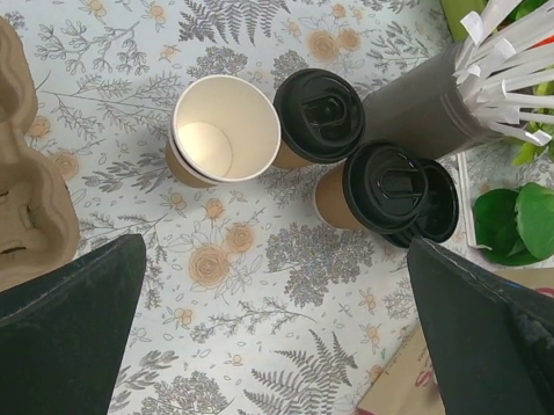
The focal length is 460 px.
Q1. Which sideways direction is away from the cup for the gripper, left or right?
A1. Left

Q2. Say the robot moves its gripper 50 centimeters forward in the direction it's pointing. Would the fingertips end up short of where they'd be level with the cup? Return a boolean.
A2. False

